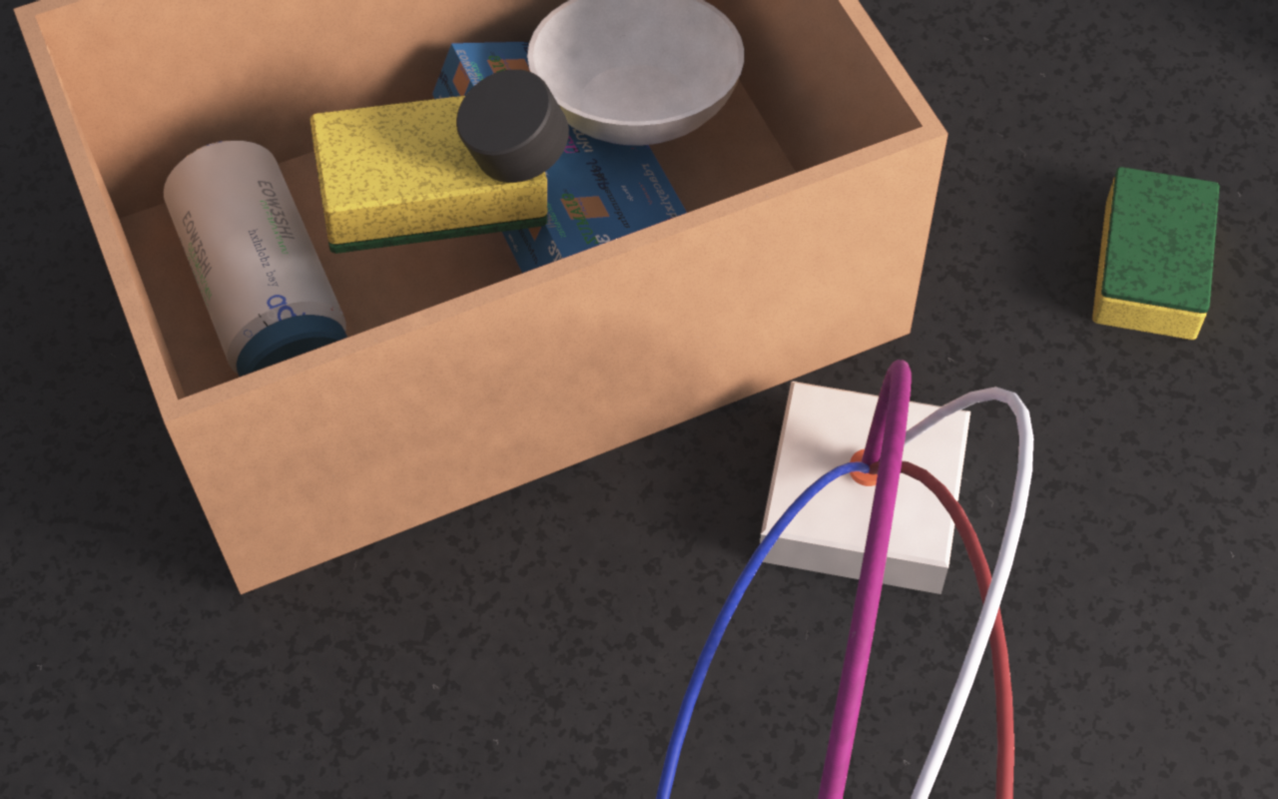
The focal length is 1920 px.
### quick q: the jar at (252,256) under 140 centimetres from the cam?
yes

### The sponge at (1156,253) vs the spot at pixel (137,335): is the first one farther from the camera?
yes

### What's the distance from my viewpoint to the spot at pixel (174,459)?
101.0 centimetres

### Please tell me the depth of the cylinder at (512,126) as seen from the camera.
93.8 centimetres

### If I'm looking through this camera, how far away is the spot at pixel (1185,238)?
103.5 centimetres

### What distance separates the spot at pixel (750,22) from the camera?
107.9 centimetres

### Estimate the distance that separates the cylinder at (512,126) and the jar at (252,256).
16.1 centimetres

